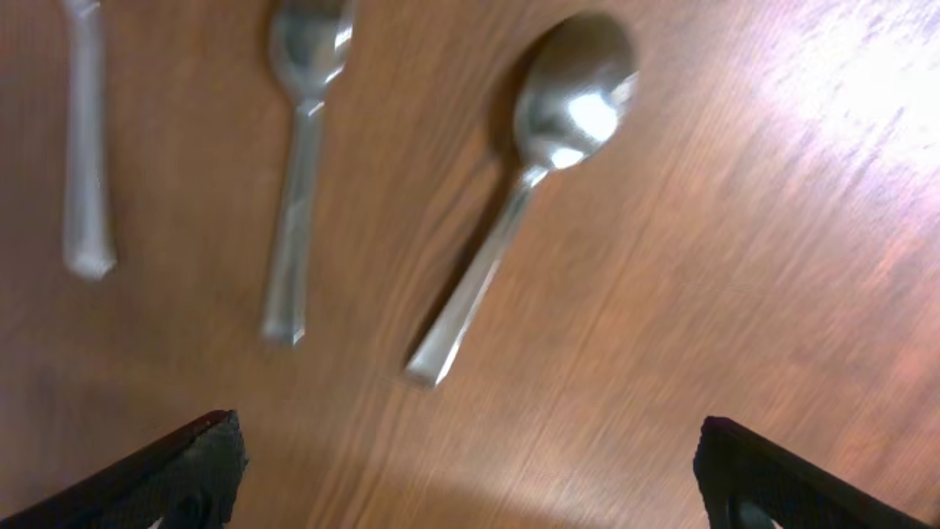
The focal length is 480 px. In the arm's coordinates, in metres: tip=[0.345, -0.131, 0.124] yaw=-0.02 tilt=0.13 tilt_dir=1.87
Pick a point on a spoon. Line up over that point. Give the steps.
Spoon: at (573, 105)
Spot straight below the gripper: (479, 249)
Gap right in the image ≈ 0.038 m
Gap up in the image ≈ 0.065 m
Image right, in the arm's axes = (cos(yaw), sin(yaw)) = (cos(-0.02), sin(-0.02)) = (1.000, -0.020)
Image up, in the arm's axes = (-sin(yaw), cos(yaw)) = (0.020, 1.000)
Move = gap right × image right + gap up × image up = 0.038 × (1.000, -0.020) + 0.065 × (0.020, 1.000) = (0.039, 0.064) m
Goal = tip + move = (0.345, -0.131) + (0.039, 0.064) = (0.384, -0.067) m
Length of the move = √(0.039² + 0.064²) = 0.075 m
Already lined up (within 0.02 m)? 0.075 ≥ 0.02, so no
